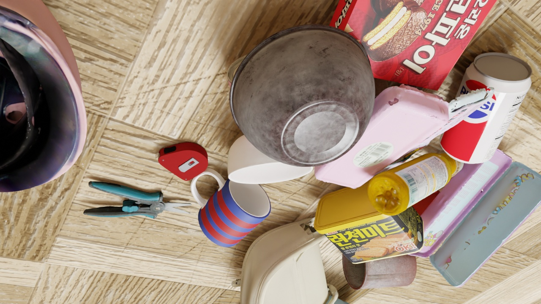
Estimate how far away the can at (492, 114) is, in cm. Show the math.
Edge pixels: (511, 55), (455, 159)
True size ~ 14.9 cm
Size in pixels = sqrt((511 - 455)**2 + (159 - 55)**2) = 118 px
Focal length ~ 390 px
Depth = focal length * true size / size in pixels = 390 * 14.9 / 118 = 49.2 cm
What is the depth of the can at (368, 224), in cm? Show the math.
Edge pixels: (313, 223), (423, 223)
True size ~ 16.5 cm
Size in pixels = 423 - 313 = 110 px
Depth = focal length * true size / size in pixels = 390 * 16.5 / 110 = 58.5 cm
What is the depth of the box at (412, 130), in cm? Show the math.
Edge pixels: (339, 185), (482, 88)
True size ~ 21.2 cm
Size in pixels = sqrt((482 - 339)**2 + (185 - 88)**2) = 173 px
Depth = focal length * true size / size in pixels = 390 * 21.2 / 173 = 47.8 cm
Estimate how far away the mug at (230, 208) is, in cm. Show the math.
Edge pixels: (193, 197), (268, 197)
True size ~ 10.6 cm
Size in pixels = 268 - 193 = 75 px
Depth = focal length * true size / size in pixels = 390 * 10.6 / 75 = 55.1 cm
